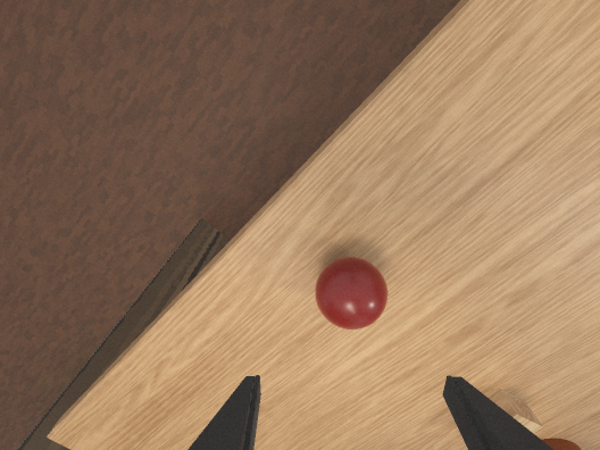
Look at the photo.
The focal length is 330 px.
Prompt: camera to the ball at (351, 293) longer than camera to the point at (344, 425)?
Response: no

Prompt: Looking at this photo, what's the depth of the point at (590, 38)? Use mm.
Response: 215mm from the camera.

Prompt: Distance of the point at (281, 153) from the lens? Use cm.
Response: Approximately 116.6cm.

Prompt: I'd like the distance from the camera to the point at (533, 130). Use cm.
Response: 23.7cm, roughly.

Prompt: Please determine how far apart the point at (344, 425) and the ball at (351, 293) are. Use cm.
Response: About 21.7cm.

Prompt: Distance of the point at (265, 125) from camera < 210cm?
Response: yes

